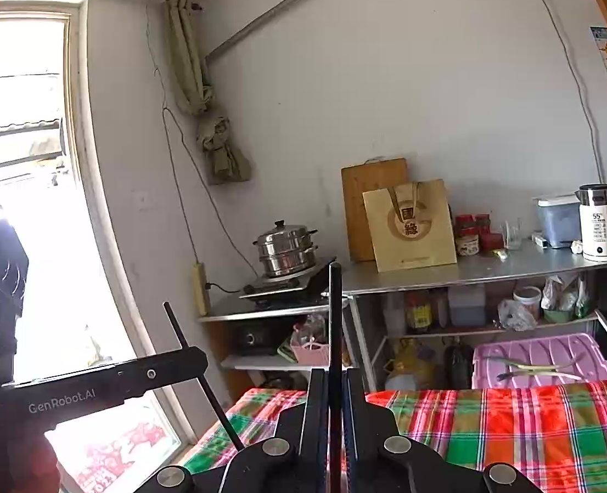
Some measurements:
Operator: What is the depth value of point [72, 336], in m? Number only.
Robot: 1.54
Operator: What is the depth value of point [163, 179], in m? Number only.
Robot: 1.43
Operator: What is the depth value of point [533, 215], in m? Number only.
Robot: 1.21
Operator: What is the depth value of point [424, 338], in m? Number only.
Robot: 1.44
